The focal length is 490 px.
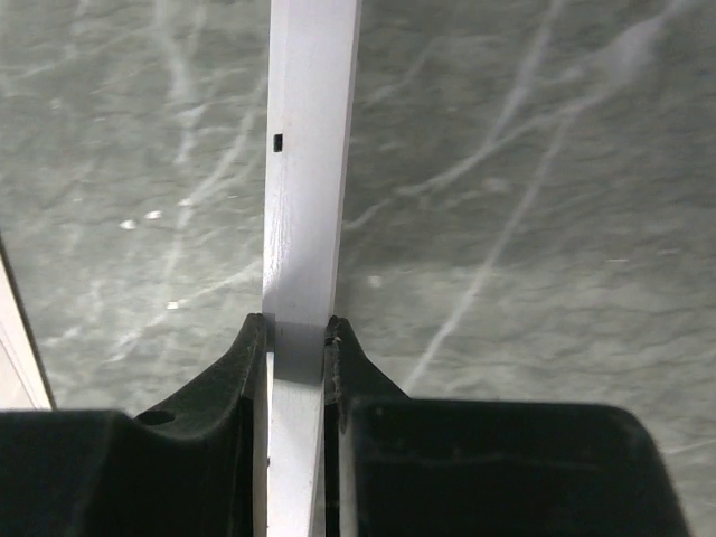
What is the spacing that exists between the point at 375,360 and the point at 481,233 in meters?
0.07

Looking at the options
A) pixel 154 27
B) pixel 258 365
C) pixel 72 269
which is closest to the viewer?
pixel 258 365

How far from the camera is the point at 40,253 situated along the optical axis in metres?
0.18

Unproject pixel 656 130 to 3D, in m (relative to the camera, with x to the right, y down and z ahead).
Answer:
(0.096, -0.045, 0.163)

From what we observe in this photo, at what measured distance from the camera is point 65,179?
0.17m

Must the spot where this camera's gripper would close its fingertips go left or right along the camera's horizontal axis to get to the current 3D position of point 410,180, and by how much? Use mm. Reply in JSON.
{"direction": "right", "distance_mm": 33}

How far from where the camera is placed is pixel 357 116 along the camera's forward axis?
16.0 centimetres

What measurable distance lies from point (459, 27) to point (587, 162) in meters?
0.06

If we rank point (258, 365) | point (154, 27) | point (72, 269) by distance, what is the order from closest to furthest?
point (258, 365)
point (154, 27)
point (72, 269)

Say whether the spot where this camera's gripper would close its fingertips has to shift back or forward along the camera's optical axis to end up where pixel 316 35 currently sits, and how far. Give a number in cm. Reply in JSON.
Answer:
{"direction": "back", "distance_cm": 2.8}

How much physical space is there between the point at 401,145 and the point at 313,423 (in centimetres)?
9.3

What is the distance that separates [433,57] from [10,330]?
0.634 ft

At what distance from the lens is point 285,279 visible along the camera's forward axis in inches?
5.22

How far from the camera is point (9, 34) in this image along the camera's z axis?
14.7 centimetres

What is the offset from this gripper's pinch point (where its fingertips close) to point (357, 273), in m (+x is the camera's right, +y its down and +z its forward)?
(0.015, -0.016, 0.033)

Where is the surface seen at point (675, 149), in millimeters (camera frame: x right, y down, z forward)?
(104, -39, 165)

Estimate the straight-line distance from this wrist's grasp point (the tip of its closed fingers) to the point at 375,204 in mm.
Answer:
51

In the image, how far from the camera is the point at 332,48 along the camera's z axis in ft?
0.40

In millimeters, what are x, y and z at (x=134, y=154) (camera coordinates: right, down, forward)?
(-78, -39, 163)

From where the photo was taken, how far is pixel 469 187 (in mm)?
169

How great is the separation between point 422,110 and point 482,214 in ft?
0.14

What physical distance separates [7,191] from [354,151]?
0.13 metres

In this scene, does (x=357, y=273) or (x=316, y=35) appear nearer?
(x=316, y=35)

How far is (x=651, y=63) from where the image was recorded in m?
0.15

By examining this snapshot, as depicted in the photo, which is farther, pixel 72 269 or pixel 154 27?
pixel 72 269

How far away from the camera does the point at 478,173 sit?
167mm

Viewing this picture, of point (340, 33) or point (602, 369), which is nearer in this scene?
point (340, 33)
